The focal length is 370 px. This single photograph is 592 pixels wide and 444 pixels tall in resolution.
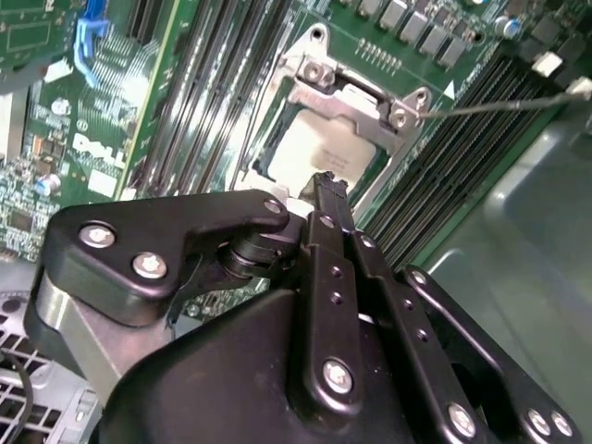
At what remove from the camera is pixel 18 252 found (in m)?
0.216

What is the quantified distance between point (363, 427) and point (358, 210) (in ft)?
0.471

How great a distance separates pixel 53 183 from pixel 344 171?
151mm

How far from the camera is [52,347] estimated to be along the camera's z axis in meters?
0.077

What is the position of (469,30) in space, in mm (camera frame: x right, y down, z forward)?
(74, -81, 154)

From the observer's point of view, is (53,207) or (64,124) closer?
(64,124)

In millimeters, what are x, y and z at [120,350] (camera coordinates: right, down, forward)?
(-31, 23, 65)

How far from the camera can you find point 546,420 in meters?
0.081

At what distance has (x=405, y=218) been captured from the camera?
0.202 metres

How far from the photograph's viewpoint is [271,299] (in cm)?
8.3

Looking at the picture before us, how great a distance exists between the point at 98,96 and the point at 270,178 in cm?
8.8

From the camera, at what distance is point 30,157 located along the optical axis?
18.4cm

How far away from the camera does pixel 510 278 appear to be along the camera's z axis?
0.545 ft

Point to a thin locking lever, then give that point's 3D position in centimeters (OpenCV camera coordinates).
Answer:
[504, 104], at (7.3, -4.0, 12.6)

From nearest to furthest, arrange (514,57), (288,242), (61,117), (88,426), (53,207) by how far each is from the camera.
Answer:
(288,242), (514,57), (61,117), (53,207), (88,426)

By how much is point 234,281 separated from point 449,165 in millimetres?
130

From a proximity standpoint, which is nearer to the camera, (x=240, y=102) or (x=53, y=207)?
(x=240, y=102)

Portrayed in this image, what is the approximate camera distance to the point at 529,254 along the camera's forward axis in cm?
16.3
